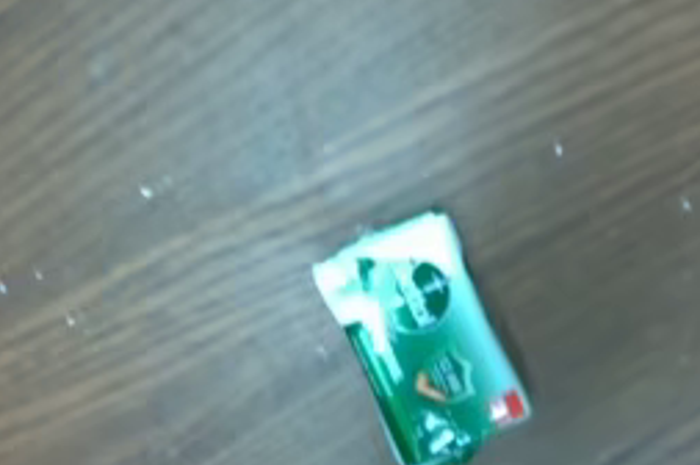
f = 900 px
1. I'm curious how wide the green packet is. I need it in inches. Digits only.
2.0
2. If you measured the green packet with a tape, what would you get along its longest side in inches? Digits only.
3.6
